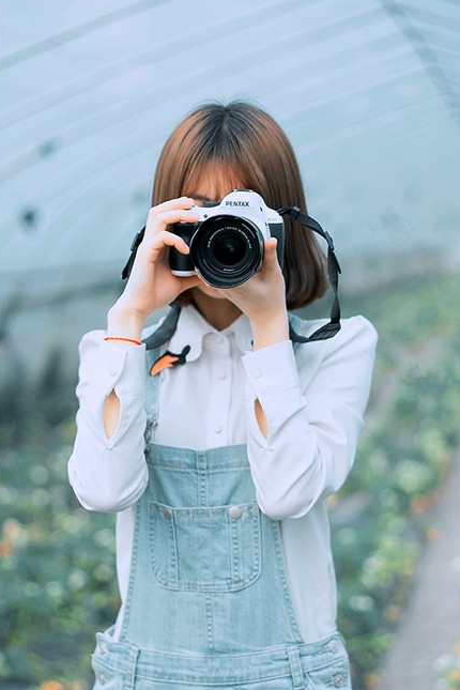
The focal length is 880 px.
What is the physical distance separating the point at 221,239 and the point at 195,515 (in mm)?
402

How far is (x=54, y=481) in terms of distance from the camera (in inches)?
223

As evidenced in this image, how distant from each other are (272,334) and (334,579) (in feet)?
1.27

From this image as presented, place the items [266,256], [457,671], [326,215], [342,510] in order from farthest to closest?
1. [326,215]
2. [342,510]
3. [457,671]
4. [266,256]

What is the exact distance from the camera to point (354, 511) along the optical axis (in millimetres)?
5276

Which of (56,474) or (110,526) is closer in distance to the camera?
(110,526)

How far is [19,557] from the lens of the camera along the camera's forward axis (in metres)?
3.96

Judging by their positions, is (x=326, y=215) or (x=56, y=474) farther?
(x=326, y=215)

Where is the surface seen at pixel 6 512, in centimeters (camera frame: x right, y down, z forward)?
(-126, 95, 496)

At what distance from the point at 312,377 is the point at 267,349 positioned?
0.49 ft

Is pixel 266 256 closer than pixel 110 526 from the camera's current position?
Yes

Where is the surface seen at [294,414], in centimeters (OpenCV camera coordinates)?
(9, 9, 119)

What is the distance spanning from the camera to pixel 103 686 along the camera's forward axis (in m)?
1.27

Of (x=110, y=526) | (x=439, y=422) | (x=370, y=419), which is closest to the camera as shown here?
(x=110, y=526)

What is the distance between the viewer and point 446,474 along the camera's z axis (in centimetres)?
615

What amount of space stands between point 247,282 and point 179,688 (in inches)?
22.6

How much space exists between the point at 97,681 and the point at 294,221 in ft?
2.49

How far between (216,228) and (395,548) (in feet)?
11.1

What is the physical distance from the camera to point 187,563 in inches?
50.0

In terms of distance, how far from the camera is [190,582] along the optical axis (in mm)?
1262

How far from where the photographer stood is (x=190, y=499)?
1.28 m

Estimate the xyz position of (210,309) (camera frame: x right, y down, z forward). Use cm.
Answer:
(-3, -6, 139)

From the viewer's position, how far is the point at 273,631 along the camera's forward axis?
123cm
